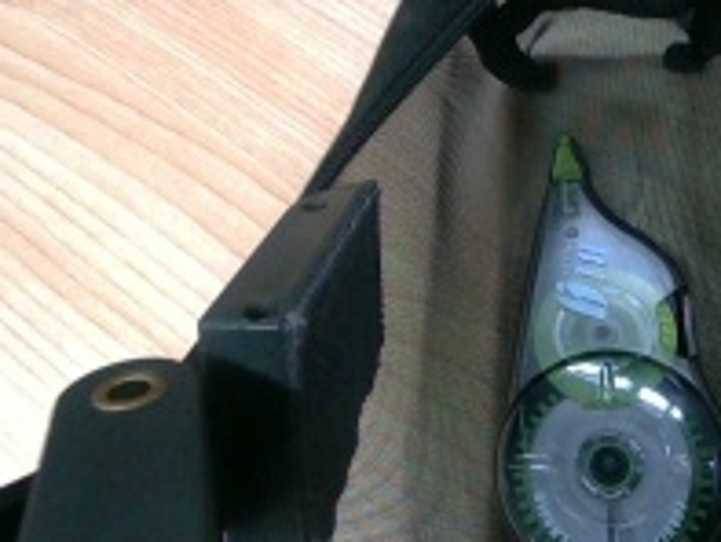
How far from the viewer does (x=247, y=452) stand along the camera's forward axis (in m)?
0.078

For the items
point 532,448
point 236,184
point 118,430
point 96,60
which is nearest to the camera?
point 118,430

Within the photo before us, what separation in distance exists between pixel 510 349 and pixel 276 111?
99 mm

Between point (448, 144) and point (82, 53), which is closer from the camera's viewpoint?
point (448, 144)

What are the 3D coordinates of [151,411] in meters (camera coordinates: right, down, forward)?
(-0.016, 0.011, 0.070)

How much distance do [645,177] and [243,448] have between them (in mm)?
139

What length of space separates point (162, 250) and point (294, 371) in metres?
0.162

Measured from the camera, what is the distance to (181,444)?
0.215 feet

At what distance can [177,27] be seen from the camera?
0.256m

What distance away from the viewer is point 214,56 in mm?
248

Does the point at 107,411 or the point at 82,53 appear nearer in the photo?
the point at 107,411

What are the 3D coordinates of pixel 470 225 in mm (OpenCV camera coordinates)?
(28, -11, 196)

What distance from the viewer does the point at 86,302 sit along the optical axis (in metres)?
0.231

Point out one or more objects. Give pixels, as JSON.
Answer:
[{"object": "correction tape", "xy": [609, 390]}]

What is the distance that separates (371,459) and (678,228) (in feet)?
0.292

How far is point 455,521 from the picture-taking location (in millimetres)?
178

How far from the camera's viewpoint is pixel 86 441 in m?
0.067

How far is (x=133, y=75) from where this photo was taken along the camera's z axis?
0.836 ft
